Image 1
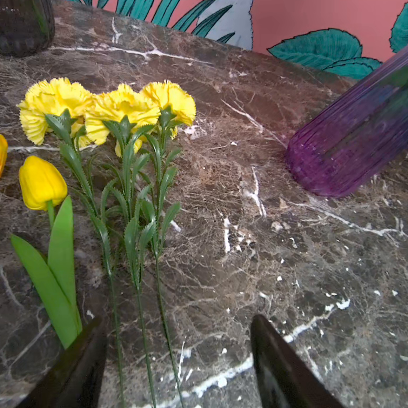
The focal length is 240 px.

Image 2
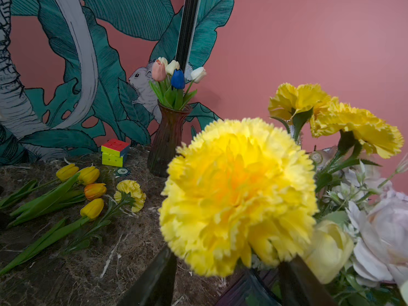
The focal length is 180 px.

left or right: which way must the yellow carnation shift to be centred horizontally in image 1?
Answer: right
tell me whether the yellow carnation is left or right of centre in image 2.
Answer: right
